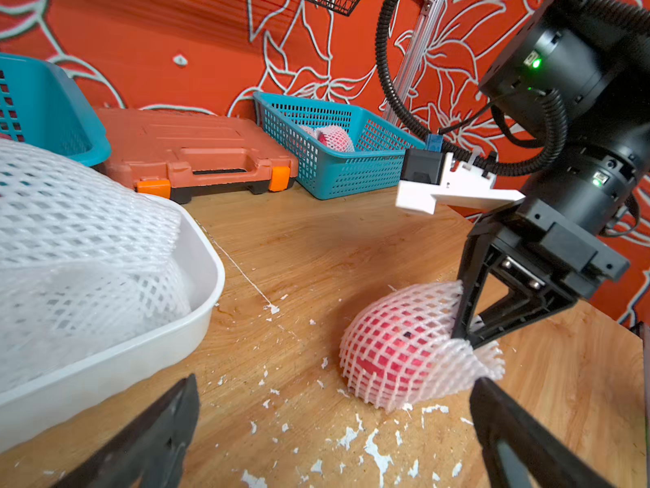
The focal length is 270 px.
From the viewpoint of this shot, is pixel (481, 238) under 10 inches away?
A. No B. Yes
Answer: B. Yes
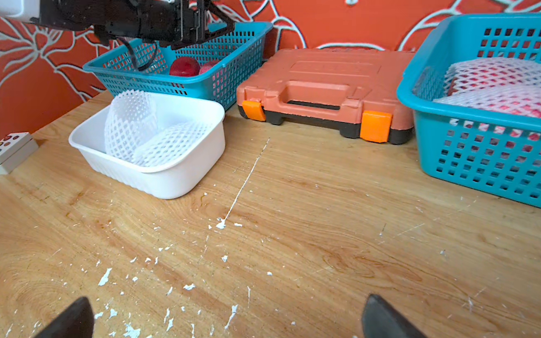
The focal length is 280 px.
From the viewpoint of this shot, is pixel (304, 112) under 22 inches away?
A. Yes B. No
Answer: A. Yes
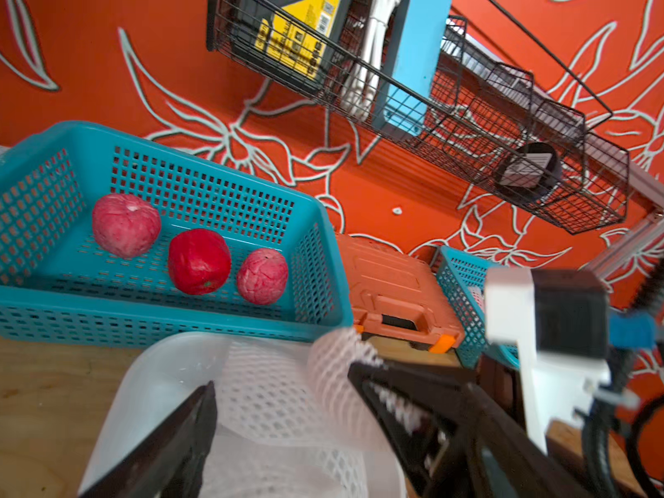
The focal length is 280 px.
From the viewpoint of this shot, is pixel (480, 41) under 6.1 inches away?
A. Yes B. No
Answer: B. No
